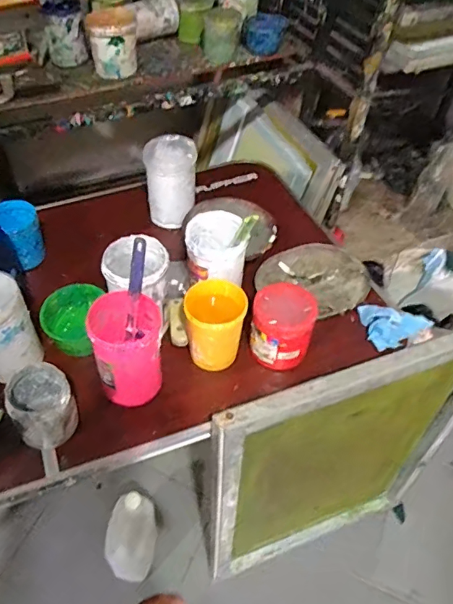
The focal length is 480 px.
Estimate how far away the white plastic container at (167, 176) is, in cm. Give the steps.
Opposite edges: (171, 134), (171, 229)
Real span ≈ 18.5 cm
Span in the image = 229 - 134 = 95 px
Depth = focal length * real span / span in the image = 480 * 18.5 / 95 = 93.5 cm
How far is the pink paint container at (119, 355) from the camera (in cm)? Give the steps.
Opposite edges: (124, 290), (126, 407)
Real span ≈ 16.4 cm
Span in the image = sqrt((126 - 124)^2 + (407 - 290)^2) = 117 px
Depth = focal length * real span / span in the image = 480 * 16.4 / 117 = 67.3 cm
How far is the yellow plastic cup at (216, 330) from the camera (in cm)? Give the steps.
Opposite edges: (215, 279), (215, 371)
Real span ≈ 13.9 cm
Span in the image = 371 - 279 = 92 px
Depth = focal length * real span / span in the image = 480 * 13.9 / 92 = 72.5 cm
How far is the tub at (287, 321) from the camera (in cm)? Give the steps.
Opposite edges: (283, 282), (283, 370)
Real span ≈ 13.4 cm
Span in the image = 370 - 282 = 88 px
Depth = focal length * real span / span in the image = 480 * 13.4 / 88 = 73.1 cm
